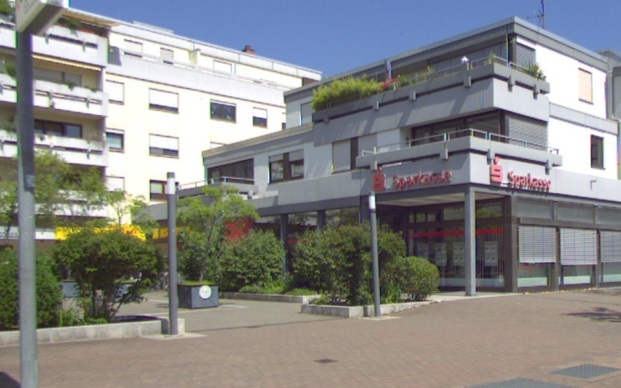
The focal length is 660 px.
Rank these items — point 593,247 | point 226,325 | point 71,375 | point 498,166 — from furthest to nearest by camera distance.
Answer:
point 593,247
point 498,166
point 226,325
point 71,375

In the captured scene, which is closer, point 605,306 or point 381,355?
point 381,355

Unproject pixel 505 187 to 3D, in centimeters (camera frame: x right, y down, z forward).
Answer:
(651, -25, 2147)

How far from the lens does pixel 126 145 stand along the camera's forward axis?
4055cm

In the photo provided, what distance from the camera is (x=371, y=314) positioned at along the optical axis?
653 inches

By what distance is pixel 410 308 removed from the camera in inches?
681

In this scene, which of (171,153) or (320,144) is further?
(171,153)

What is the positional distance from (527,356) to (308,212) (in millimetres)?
19790

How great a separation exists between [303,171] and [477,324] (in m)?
18.1

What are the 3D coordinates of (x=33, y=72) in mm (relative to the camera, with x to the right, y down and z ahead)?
(-2425, -1018, 6236)

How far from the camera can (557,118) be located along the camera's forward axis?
24.7 metres

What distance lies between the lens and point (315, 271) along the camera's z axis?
921 inches

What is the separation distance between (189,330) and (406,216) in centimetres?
1340

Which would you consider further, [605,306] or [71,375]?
[605,306]

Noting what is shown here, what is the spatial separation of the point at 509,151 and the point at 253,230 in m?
12.8

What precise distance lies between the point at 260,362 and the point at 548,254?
16.8 meters

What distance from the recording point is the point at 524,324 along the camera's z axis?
1303 cm

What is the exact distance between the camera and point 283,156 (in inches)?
1257

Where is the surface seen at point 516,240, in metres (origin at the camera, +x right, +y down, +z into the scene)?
(6.99, 1.51, 21.63)

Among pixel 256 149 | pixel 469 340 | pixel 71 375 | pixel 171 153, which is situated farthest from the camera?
pixel 171 153

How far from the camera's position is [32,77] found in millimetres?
6290

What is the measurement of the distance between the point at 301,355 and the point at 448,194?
45.8 feet

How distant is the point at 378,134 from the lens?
26614 mm
